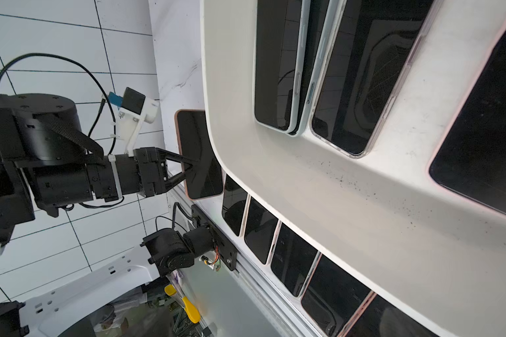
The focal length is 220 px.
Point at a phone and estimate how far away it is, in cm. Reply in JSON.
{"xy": [204, 176], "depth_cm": 40.3}
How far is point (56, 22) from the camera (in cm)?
43.6
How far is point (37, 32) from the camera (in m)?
0.426
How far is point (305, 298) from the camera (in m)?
0.354
